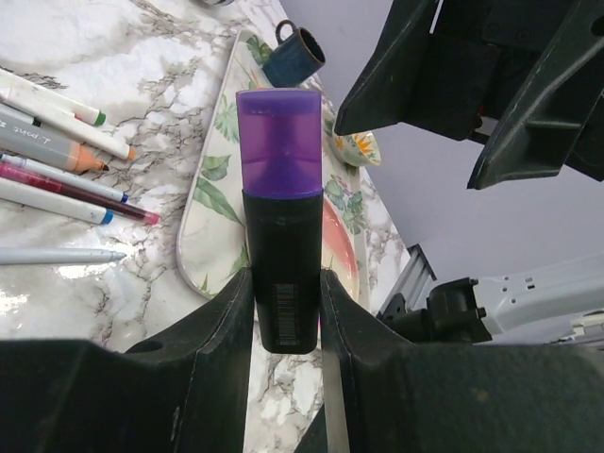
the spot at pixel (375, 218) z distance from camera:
0.71 metres
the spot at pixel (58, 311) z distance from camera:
0.24 metres
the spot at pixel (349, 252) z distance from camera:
0.53 metres
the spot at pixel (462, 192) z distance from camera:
0.75 metres
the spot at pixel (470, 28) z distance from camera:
0.19 metres
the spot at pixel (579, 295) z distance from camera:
0.41 metres
